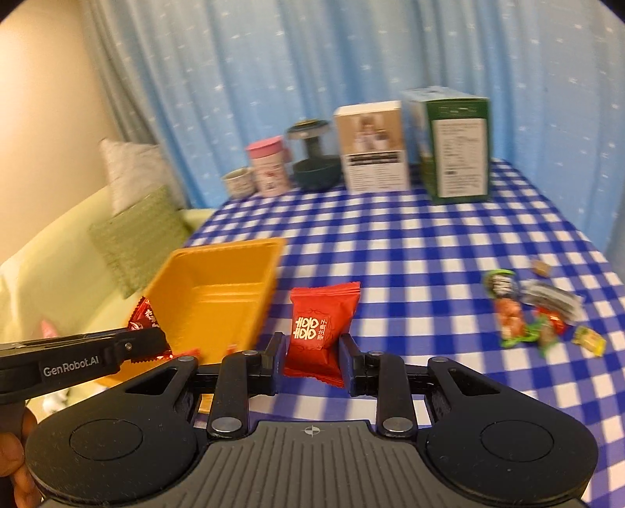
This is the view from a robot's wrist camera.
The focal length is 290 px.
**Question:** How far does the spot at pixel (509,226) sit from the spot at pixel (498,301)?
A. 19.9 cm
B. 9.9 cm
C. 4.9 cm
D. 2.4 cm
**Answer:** A

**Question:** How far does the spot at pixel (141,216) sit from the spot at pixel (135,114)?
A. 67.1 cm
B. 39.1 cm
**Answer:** A

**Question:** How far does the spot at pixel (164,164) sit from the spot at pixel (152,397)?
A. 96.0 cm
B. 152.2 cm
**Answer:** B

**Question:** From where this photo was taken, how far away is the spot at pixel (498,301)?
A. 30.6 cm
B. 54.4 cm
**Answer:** A

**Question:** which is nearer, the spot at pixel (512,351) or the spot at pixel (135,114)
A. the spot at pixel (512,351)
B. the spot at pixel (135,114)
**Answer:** A

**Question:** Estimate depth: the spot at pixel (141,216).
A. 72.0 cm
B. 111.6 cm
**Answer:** B

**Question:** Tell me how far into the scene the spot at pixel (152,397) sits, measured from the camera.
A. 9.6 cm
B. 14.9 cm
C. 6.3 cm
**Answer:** C

